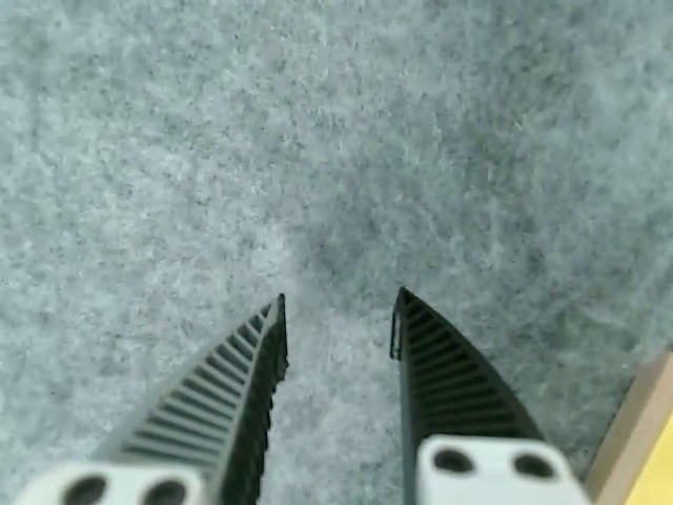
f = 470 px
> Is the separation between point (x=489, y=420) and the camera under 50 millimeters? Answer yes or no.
No
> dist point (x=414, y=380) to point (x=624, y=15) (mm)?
124 millimeters
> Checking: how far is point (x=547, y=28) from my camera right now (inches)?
5.4 inches
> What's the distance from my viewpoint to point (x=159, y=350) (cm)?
15.0 centimeters
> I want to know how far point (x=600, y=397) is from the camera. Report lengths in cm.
16.3 centimeters
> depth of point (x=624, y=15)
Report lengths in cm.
13.7 centimeters
